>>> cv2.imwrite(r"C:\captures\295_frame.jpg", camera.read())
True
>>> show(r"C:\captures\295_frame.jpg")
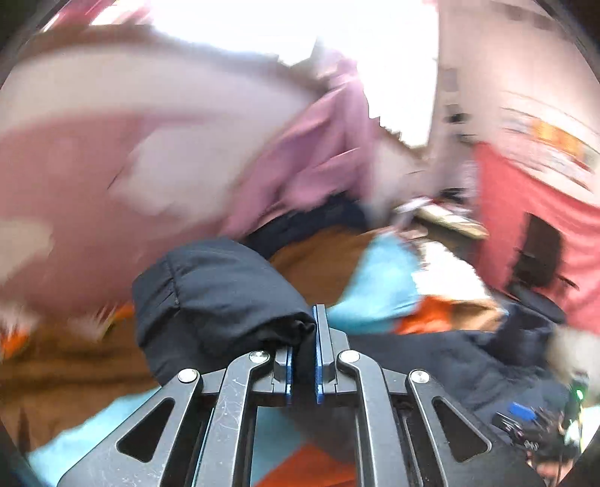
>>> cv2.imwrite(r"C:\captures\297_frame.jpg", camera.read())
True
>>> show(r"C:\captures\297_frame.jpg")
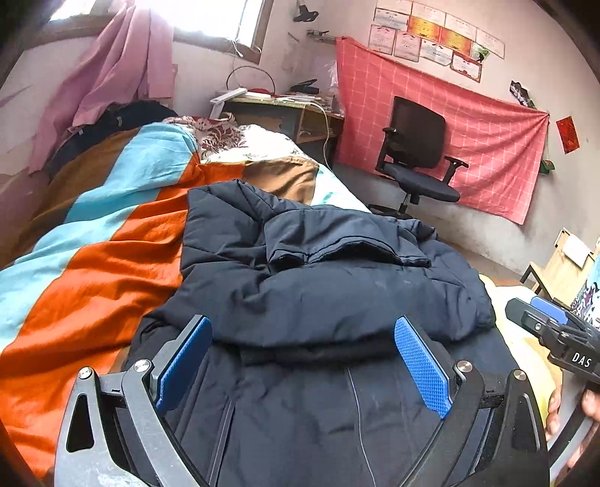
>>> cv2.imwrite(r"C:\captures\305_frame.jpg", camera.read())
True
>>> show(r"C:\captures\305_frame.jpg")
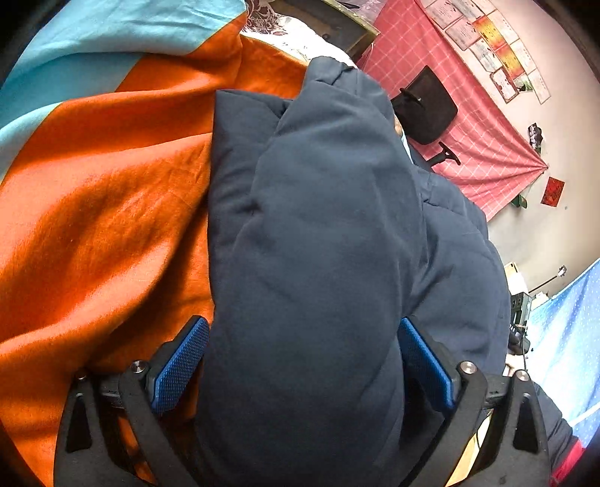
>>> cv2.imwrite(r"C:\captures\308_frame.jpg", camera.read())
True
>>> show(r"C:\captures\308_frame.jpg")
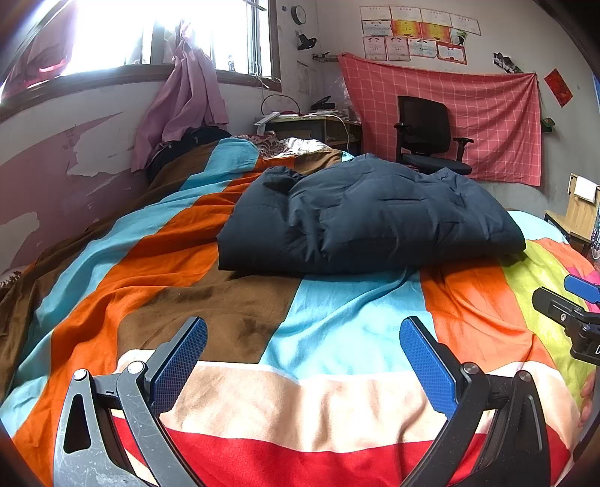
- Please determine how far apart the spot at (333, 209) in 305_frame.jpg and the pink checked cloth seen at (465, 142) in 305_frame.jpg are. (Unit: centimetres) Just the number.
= 190.6
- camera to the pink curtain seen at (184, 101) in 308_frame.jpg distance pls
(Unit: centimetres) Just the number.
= 59.4
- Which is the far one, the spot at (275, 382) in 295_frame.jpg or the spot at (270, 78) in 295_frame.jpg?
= spot at (270, 78) in 295_frame.jpg
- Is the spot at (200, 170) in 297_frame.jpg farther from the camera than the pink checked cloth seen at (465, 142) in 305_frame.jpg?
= No
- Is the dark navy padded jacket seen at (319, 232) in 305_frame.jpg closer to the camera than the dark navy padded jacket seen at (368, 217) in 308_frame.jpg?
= Yes
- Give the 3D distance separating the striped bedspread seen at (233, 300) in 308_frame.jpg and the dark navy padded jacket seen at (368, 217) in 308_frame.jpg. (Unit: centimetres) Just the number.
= 20.9
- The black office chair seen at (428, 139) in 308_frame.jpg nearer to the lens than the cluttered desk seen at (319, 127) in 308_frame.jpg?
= No
